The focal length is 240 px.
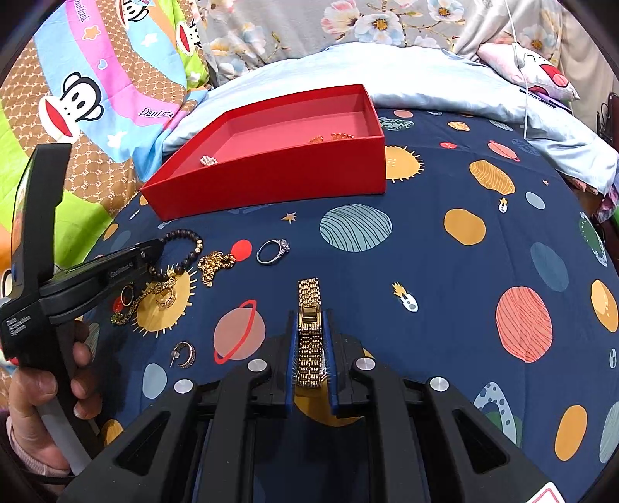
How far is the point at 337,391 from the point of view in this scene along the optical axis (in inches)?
2.44

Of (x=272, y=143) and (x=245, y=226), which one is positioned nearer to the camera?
(x=245, y=226)

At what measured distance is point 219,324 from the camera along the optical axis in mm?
141

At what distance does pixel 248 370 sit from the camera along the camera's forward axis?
0.067 meters

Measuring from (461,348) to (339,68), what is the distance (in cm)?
75.1

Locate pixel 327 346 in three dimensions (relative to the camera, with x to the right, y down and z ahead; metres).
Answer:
(0.006, 0.031, 0.084)

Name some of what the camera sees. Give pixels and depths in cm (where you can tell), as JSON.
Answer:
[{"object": "pale blue quilt", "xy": [426, 74], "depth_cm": 41.5}, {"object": "gold watch", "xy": [310, 298], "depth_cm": 13.3}, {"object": "hoop earring", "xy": [186, 354]}, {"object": "silver ring", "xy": [273, 250]}]

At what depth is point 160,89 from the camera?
472 millimetres

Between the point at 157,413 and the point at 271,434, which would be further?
the point at 271,434

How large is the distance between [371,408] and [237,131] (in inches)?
17.34

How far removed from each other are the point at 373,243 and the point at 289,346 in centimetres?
9.5

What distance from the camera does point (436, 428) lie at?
0.144 feet

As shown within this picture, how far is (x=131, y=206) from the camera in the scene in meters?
0.314

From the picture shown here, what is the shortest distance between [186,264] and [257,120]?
0.981ft

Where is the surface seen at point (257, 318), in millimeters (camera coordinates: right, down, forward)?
(-32, 35, 138)

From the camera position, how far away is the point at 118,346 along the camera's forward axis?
0.465 feet

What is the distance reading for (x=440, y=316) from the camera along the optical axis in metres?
0.113

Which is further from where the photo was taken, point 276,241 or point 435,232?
point 276,241
